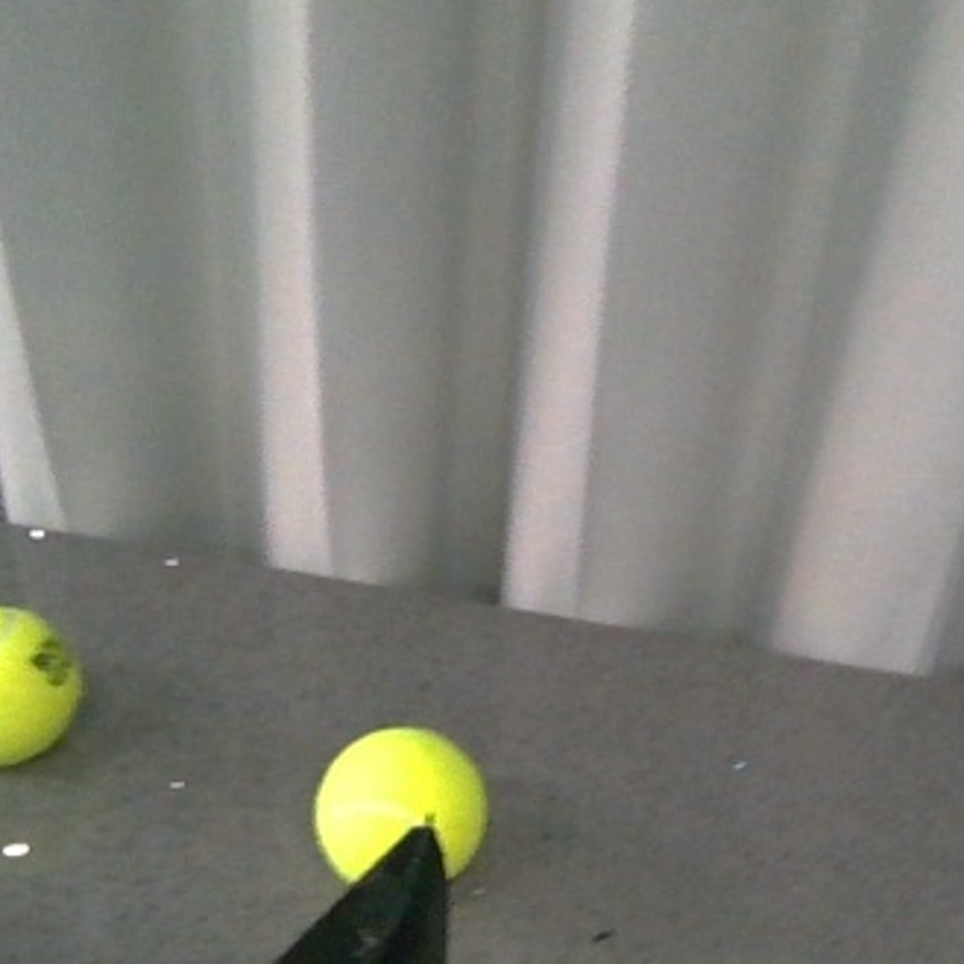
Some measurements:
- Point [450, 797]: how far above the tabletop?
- It's 5.1 cm up.
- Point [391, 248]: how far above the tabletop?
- It's 19.5 cm up.
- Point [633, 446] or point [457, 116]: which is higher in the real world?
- It's point [457, 116].
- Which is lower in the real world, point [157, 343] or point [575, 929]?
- It's point [575, 929].
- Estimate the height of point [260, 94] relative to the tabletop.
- It's 25.9 cm up.
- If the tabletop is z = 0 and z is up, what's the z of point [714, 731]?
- Its height is 0.0 cm.
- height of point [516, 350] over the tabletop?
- It's 14.9 cm up.
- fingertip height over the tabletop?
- The drop is 29.9 cm.
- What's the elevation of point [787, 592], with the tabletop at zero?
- It's 2.7 cm up.
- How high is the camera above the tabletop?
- It's 37.1 cm up.
